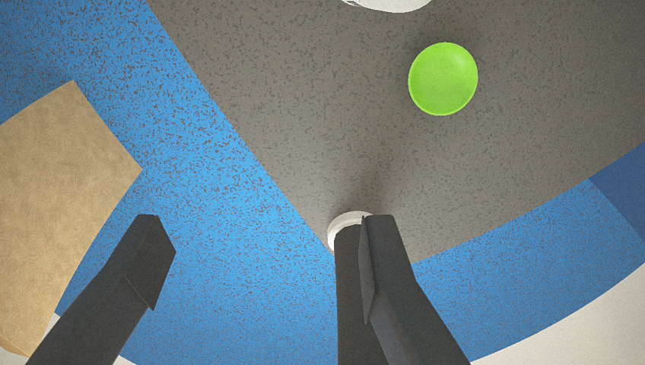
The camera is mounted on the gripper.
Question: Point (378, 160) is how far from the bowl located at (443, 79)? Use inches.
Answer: 6 inches

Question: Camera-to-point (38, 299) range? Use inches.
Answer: 21 inches

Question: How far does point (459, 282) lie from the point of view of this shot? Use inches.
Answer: 73 inches

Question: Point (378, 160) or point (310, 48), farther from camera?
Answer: Point (378, 160)

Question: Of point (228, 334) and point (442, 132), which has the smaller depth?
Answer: Point (442, 132)

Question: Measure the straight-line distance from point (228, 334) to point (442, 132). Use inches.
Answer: 101 inches

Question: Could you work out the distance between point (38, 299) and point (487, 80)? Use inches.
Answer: 48 inches

